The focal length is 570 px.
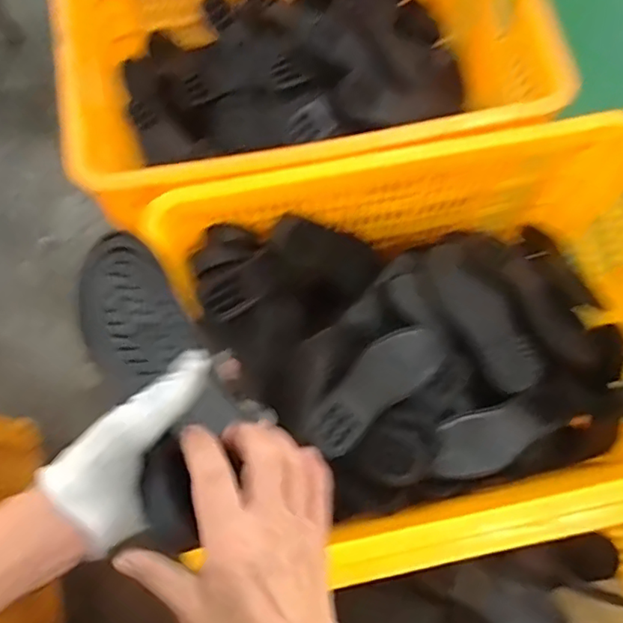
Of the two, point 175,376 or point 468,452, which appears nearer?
point 175,376

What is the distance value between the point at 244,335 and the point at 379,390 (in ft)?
0.646

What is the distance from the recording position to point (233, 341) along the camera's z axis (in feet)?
2.526

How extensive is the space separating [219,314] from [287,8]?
21.24 inches

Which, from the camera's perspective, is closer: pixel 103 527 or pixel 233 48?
pixel 103 527

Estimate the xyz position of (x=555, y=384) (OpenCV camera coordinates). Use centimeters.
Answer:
(33.4, 10.0, 78.1)

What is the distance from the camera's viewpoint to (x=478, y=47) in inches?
35.04

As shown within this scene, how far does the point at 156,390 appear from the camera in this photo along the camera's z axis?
33.2 cm

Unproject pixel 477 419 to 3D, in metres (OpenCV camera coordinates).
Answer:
(0.222, 0.145, 0.761)

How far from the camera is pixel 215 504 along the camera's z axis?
0.315 metres

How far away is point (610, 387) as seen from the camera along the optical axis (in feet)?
2.544

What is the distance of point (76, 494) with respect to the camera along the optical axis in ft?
1.044

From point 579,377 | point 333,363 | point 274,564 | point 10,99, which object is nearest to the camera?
point 274,564

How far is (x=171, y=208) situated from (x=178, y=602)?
44.2cm

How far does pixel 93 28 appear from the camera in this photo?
902 millimetres

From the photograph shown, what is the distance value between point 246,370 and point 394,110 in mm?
433

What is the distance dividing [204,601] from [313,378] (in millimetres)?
390

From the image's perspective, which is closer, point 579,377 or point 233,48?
point 579,377

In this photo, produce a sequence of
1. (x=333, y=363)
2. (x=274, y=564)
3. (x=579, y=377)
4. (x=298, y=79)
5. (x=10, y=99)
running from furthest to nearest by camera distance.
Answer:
(x=10, y=99) > (x=298, y=79) > (x=579, y=377) > (x=333, y=363) > (x=274, y=564)

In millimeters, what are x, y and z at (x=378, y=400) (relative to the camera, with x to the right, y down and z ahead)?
(84, 112, 716)

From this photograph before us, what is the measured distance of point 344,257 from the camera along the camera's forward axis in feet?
2.600

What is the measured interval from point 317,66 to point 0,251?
1.128 m

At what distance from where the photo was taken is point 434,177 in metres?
0.719
